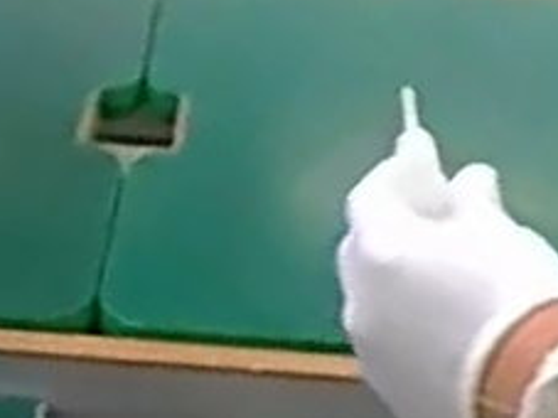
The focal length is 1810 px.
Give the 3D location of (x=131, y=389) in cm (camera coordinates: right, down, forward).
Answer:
(-8.6, 10.5, 105.1)

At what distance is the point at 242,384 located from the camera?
1.046m

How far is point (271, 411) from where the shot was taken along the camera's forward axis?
1.052 meters

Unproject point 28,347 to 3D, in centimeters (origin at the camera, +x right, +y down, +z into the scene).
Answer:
(-14.5, 8.1, 104.4)

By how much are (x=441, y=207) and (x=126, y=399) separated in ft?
1.195

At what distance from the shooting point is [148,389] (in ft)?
3.440

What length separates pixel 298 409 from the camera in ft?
3.444

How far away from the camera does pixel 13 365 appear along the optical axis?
1.047m

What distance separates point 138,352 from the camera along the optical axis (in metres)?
1.042

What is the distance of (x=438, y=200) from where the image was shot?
0.746 meters

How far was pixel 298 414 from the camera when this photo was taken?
1.052 metres

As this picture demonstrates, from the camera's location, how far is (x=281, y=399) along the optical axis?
104.7 cm

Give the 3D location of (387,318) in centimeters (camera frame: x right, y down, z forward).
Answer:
(4.1, 4.2, 69.9)
